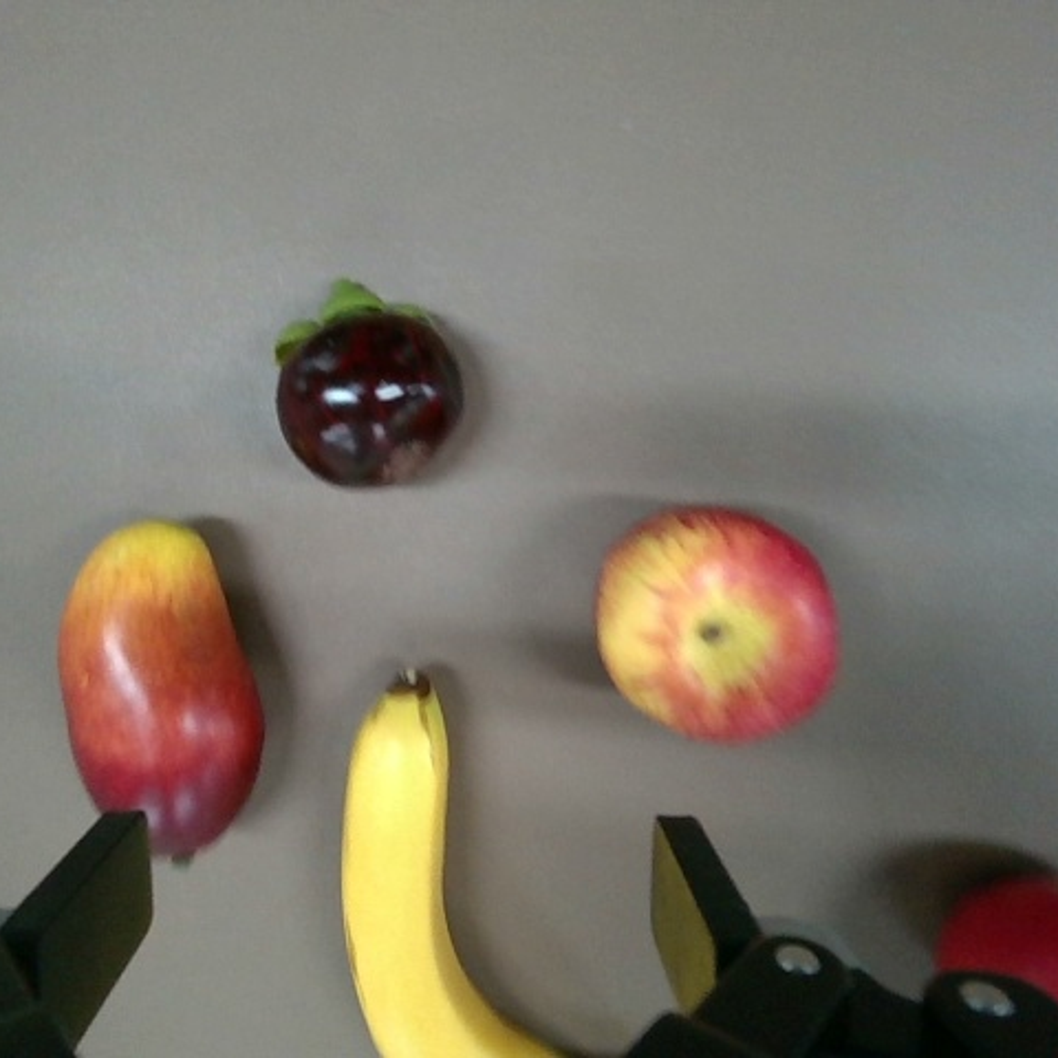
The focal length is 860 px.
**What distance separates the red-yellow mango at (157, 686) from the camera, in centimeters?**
28.1 centimeters

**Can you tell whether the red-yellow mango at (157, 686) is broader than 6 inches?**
no

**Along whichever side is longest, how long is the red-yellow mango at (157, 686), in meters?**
0.113 meters

